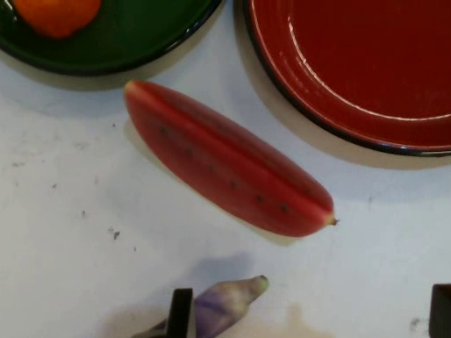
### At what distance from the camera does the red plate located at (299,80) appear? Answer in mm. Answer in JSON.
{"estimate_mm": 375}

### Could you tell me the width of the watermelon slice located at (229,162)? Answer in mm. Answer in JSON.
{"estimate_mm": 58}

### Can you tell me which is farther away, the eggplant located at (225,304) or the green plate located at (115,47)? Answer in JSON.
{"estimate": "green plate"}

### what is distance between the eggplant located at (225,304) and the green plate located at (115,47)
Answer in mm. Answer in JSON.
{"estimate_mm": 210}

